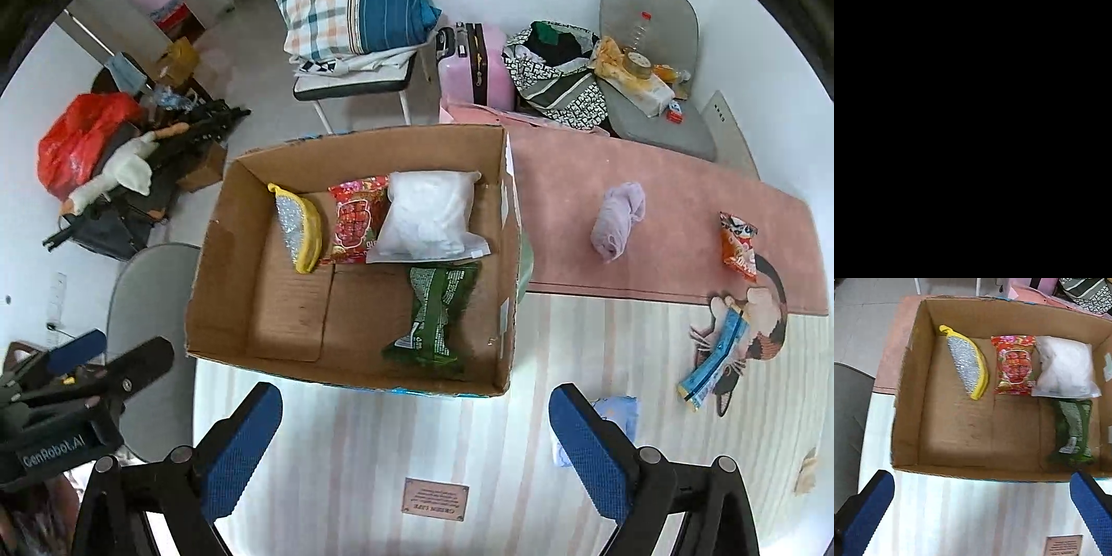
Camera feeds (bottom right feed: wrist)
Input: What length does the yellow-edged silver pouch seen at [969, 361] have in millimeters?
Output: 114 mm.
Input: Find the true width of the yellow-edged silver pouch seen at [969, 361]. Use millimeters.
Output: 48 mm.
